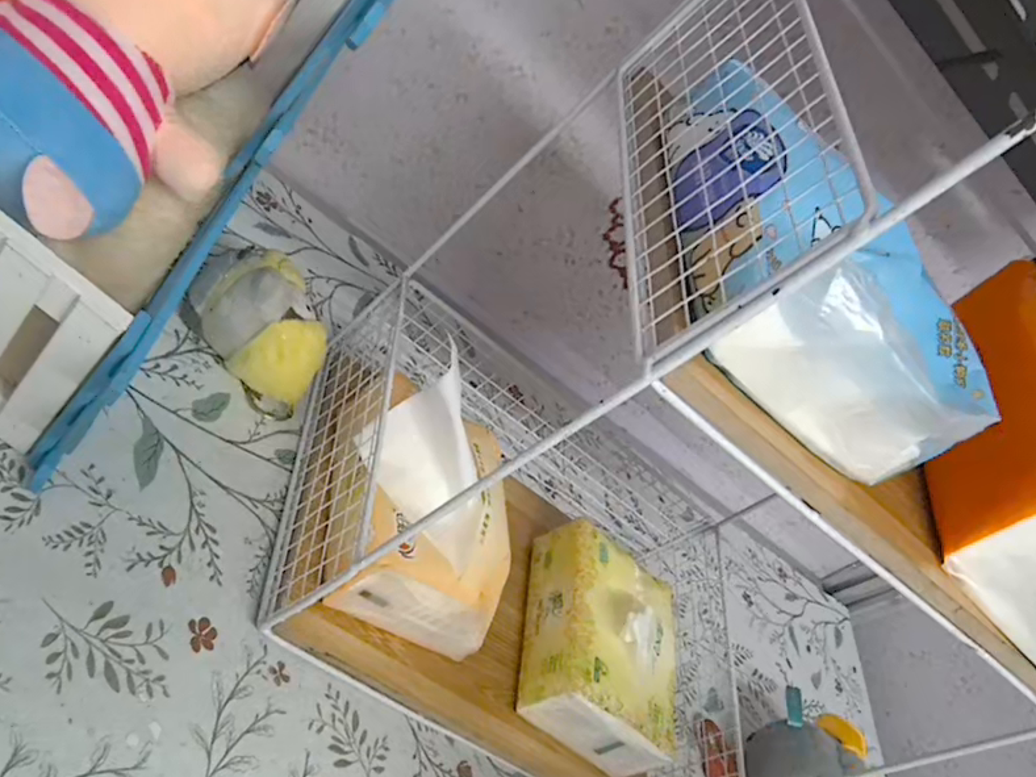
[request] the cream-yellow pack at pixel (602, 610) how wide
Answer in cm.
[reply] 10.0cm
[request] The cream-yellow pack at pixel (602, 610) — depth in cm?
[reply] 53.0cm
